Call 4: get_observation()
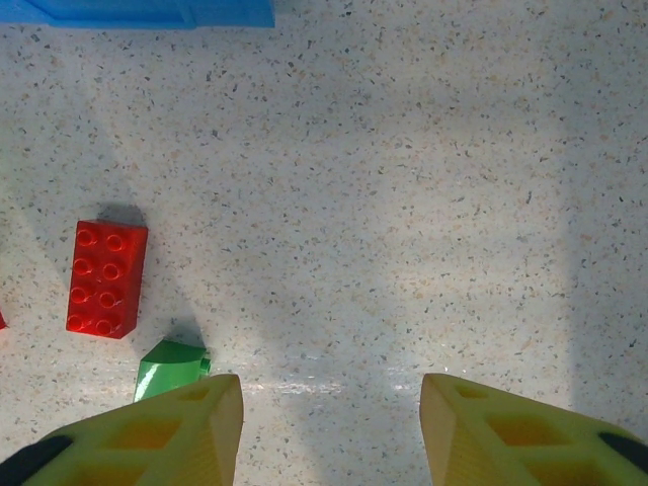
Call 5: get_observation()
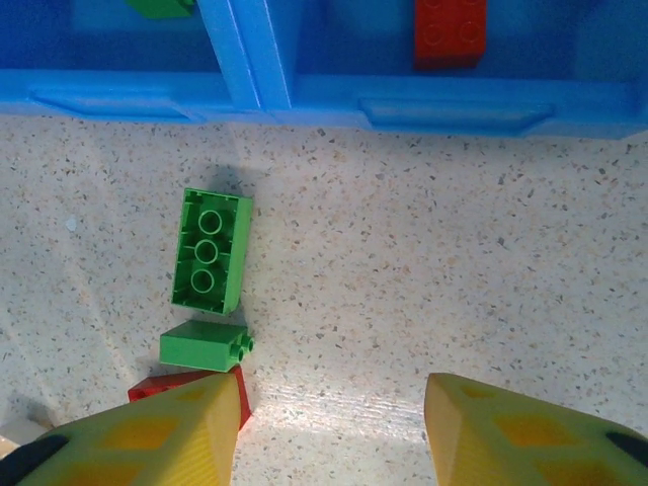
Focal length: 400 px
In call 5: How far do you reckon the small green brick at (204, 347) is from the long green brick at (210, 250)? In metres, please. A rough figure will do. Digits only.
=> 0.05
